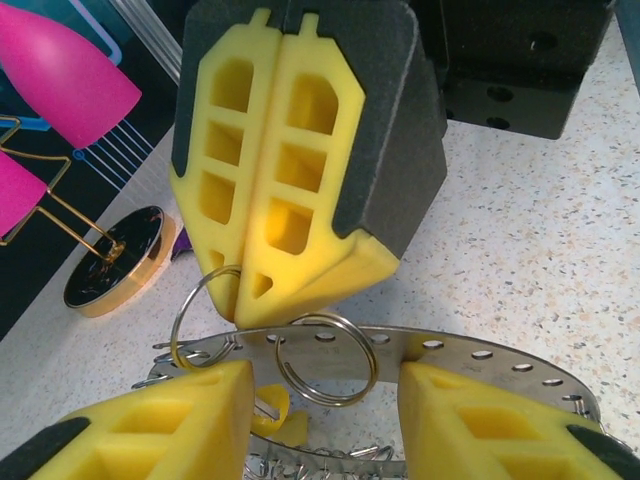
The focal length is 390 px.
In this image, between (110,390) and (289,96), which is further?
(110,390)

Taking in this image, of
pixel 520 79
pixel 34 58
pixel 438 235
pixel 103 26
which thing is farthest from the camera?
pixel 103 26

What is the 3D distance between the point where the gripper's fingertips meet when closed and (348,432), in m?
0.14

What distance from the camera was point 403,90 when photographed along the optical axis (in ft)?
0.21

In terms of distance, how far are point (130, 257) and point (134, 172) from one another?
12.91 inches

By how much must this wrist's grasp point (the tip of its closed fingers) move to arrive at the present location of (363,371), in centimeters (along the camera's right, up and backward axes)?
(0.9, 0.2, -0.3)

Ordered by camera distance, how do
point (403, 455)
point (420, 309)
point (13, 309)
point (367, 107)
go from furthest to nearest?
point (13, 309)
point (420, 309)
point (403, 455)
point (367, 107)

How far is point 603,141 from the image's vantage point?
25.1cm

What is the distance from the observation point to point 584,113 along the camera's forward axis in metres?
0.28

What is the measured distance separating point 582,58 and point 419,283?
0.18 metres

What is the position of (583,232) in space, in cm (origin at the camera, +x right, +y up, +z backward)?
(15.0, 0.4, -21.9)

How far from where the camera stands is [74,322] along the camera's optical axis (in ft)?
1.48

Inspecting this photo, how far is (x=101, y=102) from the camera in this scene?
0.34 m

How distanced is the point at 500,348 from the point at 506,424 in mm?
15

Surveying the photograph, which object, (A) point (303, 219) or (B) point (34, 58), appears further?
(B) point (34, 58)

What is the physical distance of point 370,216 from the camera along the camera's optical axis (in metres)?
0.07

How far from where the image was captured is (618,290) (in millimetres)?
191

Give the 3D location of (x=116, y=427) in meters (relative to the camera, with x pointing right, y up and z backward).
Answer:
(-0.033, -0.031, -0.063)

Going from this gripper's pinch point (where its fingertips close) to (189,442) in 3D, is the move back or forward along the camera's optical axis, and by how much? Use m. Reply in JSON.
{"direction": "back", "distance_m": 0.034}

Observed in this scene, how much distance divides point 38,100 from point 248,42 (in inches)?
13.52

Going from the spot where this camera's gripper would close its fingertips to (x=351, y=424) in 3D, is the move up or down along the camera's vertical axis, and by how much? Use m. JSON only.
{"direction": "down", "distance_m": 0.069}

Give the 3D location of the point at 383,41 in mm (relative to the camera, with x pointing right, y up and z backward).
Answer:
(10, 32, -63)

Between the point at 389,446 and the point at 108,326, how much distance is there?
0.33 meters

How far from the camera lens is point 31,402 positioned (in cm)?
38.9

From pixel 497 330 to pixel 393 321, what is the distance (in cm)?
6.1

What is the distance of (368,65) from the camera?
0.07m

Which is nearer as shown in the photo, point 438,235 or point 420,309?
point 420,309
